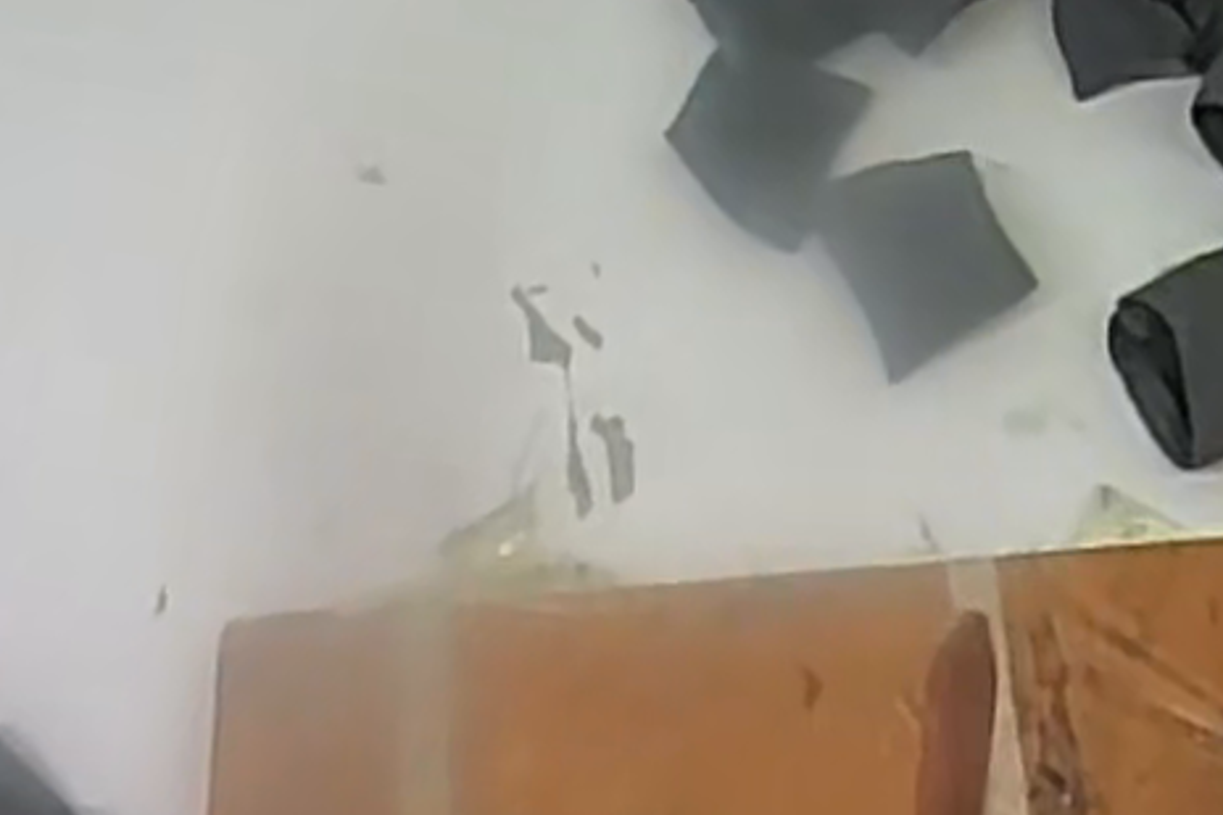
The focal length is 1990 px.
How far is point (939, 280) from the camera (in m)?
0.400
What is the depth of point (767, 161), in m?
0.418
